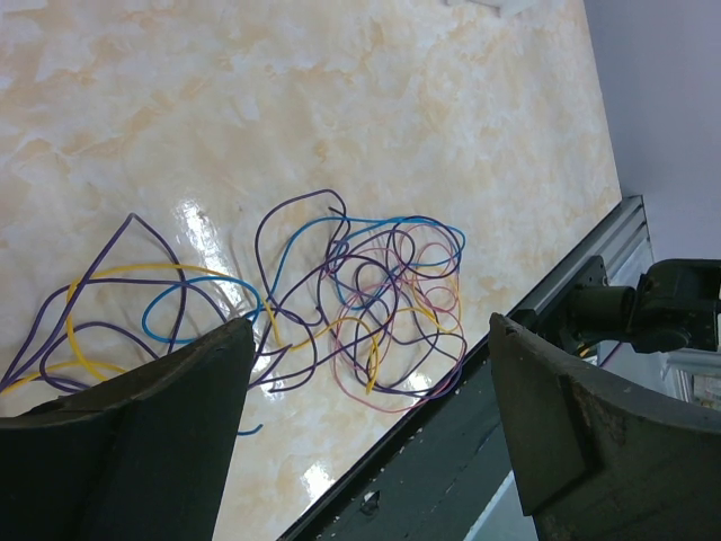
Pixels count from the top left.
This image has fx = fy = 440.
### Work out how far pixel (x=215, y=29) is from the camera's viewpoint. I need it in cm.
25.0 cm

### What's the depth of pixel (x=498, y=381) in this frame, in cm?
13.4 cm

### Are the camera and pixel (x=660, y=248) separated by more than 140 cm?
No

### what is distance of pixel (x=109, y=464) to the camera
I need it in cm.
6.8 cm

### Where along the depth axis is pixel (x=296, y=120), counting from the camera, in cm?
28.5 cm

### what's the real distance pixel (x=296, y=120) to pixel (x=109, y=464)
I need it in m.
0.252 m

